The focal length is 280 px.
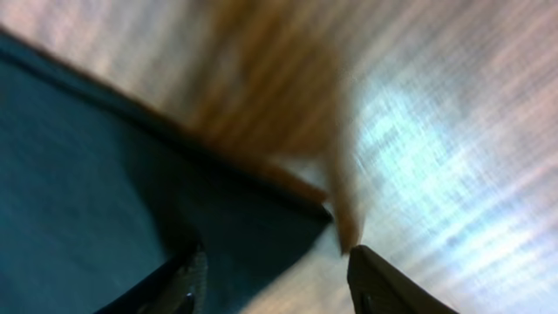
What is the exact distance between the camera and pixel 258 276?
0.104 m

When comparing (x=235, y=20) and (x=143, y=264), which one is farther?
(x=143, y=264)

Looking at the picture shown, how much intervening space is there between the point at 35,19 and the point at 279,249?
0.294ft

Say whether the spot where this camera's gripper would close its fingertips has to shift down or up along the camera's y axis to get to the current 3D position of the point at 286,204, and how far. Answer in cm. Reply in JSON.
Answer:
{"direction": "up", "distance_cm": 2.0}

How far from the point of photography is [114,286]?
0.108 m

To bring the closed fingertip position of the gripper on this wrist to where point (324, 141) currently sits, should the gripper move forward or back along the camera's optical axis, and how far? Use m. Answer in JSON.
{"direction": "back", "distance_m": 0.017}

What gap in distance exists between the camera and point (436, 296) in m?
0.113

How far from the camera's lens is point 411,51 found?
0.217ft

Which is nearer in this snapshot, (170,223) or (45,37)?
(45,37)

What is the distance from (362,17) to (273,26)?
2.0 cm

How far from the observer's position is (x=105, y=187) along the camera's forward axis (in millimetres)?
85

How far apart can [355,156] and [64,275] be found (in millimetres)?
114

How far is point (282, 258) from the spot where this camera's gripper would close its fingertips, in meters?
0.005

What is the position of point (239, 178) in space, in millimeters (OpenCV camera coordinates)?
(-11, 7, 83)

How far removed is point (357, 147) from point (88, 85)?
0.235 ft

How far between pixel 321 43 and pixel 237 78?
2.1 cm

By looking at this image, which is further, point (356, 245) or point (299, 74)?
point (356, 245)

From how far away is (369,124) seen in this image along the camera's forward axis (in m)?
0.075

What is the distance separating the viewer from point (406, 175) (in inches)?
3.30

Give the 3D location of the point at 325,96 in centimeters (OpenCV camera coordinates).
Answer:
(1.2, -1.5, 7.2)

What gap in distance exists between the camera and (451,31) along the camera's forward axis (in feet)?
0.210

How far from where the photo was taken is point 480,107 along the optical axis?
73 mm

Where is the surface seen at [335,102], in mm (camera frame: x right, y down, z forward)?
(15, -14, 72)

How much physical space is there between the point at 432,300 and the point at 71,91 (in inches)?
3.77

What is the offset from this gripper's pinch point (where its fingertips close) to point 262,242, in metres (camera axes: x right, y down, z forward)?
(-0.004, -0.006, 0.000)
